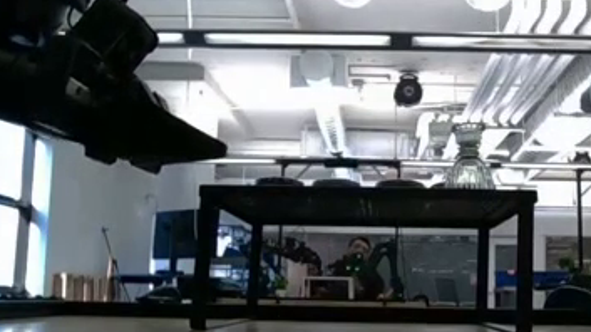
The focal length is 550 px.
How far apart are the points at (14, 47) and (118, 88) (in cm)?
9.4
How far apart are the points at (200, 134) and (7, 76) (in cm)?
13.6
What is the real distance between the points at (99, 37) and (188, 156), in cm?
10.2
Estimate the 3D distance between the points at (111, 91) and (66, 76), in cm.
5.9
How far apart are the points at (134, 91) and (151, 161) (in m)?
0.06
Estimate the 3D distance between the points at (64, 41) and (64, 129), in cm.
5.2
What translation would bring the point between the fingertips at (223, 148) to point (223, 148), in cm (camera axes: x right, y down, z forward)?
0.1, 0.1, -0.4
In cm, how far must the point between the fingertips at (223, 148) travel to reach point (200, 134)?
1.9
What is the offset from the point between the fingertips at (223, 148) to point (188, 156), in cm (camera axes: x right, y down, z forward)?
-2.5, 0.7, -0.4
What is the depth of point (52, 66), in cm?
32.1
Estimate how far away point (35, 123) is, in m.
0.32
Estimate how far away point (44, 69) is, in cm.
32.1
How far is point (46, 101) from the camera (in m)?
0.32
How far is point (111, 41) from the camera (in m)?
0.39
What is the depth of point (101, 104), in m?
0.38
